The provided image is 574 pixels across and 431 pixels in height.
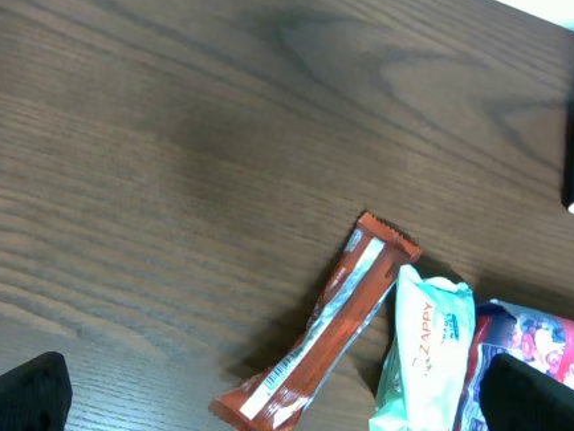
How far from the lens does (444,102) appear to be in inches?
13.98

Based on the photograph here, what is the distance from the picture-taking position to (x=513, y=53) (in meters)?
0.377

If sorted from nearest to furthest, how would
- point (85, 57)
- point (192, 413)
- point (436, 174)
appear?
point (192, 413) → point (85, 57) → point (436, 174)

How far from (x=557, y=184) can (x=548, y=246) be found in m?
0.054

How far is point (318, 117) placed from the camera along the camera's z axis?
0.329 metres

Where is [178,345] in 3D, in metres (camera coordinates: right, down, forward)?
(-0.073, 0.086, 0.282)

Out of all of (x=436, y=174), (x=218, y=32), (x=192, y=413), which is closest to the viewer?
(x=192, y=413)

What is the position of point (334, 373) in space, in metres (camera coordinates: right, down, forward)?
(0.033, 0.111, 0.302)

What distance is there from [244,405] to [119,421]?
8.5 centimetres

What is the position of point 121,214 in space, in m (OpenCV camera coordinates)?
(-0.112, -0.001, 0.287)

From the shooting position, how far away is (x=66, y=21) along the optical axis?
300 millimetres

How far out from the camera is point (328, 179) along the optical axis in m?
0.323

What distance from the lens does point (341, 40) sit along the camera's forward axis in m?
0.344

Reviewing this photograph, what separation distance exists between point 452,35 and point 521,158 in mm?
118

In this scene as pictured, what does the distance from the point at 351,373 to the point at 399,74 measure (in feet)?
0.766

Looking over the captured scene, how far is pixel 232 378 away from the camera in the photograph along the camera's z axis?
0.939ft

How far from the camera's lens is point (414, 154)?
342mm

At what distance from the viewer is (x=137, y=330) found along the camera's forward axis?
0.278m

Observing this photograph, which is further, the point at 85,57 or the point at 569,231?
the point at 569,231

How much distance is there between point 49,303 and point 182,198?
0.356 ft

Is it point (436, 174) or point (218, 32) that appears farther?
point (436, 174)

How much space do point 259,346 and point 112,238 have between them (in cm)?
12.4

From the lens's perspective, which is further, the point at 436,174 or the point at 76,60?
the point at 436,174
